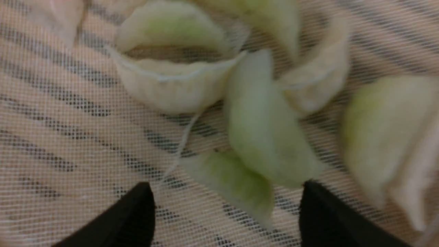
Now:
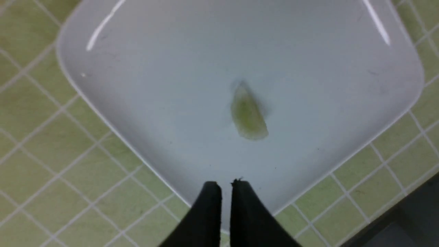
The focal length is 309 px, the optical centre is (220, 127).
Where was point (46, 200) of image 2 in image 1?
out of view
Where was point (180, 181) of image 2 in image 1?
out of view
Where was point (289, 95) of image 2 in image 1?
out of view
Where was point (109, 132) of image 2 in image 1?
out of view
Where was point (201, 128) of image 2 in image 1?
out of view
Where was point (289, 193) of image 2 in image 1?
out of view
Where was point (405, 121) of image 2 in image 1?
out of view
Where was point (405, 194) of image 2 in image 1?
out of view
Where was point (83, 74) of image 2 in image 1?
out of view
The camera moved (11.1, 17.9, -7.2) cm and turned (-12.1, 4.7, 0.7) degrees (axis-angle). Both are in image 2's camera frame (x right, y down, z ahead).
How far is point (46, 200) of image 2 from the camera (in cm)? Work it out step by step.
In image 1: out of view, so can't triangulate
Depth by eye ≈ 27.9 cm
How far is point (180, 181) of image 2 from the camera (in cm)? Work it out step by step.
In image 1: out of view, so can't triangulate
Depth by eye ≈ 27.8 cm
